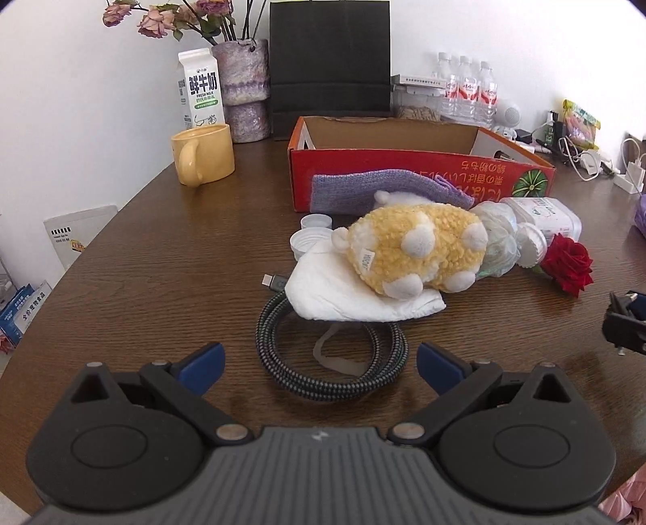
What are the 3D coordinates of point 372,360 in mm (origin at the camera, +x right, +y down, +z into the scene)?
(30, 52, 167)

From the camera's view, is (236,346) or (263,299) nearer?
(236,346)

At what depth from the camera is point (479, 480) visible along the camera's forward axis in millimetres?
39

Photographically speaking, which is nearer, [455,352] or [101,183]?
[455,352]

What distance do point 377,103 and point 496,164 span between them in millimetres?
384

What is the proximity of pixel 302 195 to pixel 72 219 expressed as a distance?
3.314 feet

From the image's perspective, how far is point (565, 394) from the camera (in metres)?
0.062

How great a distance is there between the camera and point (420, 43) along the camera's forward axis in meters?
0.562

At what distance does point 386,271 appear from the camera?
166 mm

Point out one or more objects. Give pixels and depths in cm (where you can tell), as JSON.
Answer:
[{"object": "plush toy", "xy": [420, 250], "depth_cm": 15.9}, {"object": "coiled cable", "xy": [323, 364]}, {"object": "cardboard box", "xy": [404, 162], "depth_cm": 28.1}, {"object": "mug", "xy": [204, 156], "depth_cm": 39.0}, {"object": "rose", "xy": [569, 263], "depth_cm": 19.3}, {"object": "folded cloth", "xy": [343, 291], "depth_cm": 16.9}]

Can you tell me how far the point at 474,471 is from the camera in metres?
0.042

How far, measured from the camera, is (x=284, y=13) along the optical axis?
17.71 inches

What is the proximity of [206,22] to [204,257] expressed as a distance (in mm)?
536

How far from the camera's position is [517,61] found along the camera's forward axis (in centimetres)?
55.6

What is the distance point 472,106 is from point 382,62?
276 millimetres

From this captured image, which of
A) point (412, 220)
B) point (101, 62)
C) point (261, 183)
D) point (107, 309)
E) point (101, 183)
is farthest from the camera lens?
point (101, 183)

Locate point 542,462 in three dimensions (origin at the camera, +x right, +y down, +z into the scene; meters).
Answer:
(0.044, 0.038, 0.038)

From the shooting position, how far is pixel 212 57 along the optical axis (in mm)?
470
